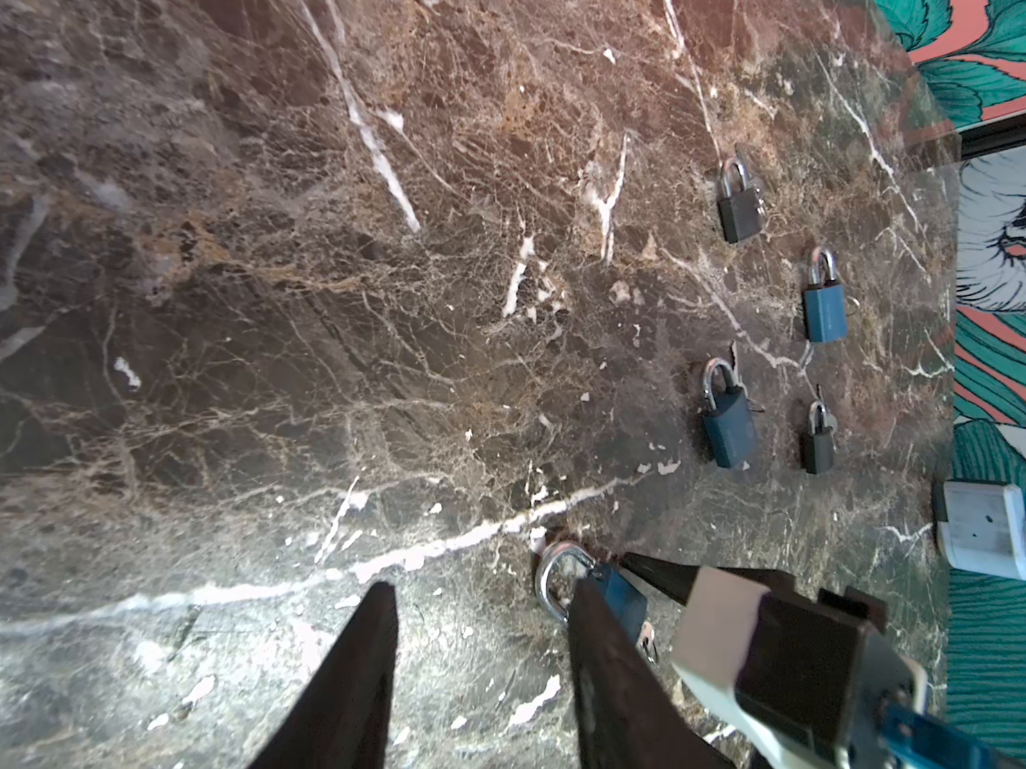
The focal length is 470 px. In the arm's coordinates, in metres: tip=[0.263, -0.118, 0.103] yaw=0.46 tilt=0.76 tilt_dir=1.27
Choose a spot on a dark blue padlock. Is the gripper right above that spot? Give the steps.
Dark blue padlock: pixel (824, 296)
Spot straight below the gripper: (330, 501)
Error right in the image ≈ 0.370 m
Error up in the image ≈ 0.096 m
Image right, in the arm's axes = (cos(yaw), sin(yaw)) = (cos(0.46), sin(0.46)) = (0.896, 0.444)
Image up, in the arm's axes = (-sin(yaw), cos(yaw)) = (-0.444, 0.896)
Move = error right × image right + error up × image up = 0.370 × (0.896, 0.444) + 0.096 × (-0.444, 0.896) = (0.289, 0.250) m
Goal = tip + move = (0.263, -0.118) + (0.289, 0.250) = (0.552, 0.132) m
Length of the move = √(0.289² + 0.250²) = 0.382 m
Lined up (within 0.02 m)? 0.382 ≥ 0.02, so no
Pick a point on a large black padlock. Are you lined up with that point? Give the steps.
Large black padlock: pixel (741, 204)
Spot straight below the gripper: (330, 501)
Error right in the image ≈ 0.261 m
Error up in the image ≈ 0.145 m
Image right, in the arm's axes = (cos(yaw), sin(yaw)) = (cos(0.46), sin(0.46)) = (0.896, 0.444)
Image up, in the arm's axes = (-sin(yaw), cos(yaw)) = (-0.444, 0.896)
Move = error right × image right + error up × image up = 0.261 × (0.896, 0.444) + 0.145 × (-0.444, 0.896) = (0.169, 0.246) m
Goal = tip + move = (0.263, -0.118) + (0.169, 0.246) = (0.432, 0.128) m
Length of the move = √(0.169² + 0.246²) = 0.298 m
Lined up (within 0.02 m)? 0.298 ≥ 0.02, so no
